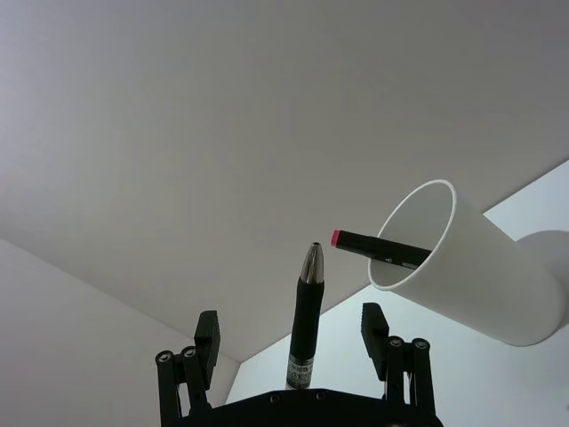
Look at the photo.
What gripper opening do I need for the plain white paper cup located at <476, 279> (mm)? 66 mm.
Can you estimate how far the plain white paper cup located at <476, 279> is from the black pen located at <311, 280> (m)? 0.127 m.
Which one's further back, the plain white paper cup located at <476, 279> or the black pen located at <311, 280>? The plain white paper cup.
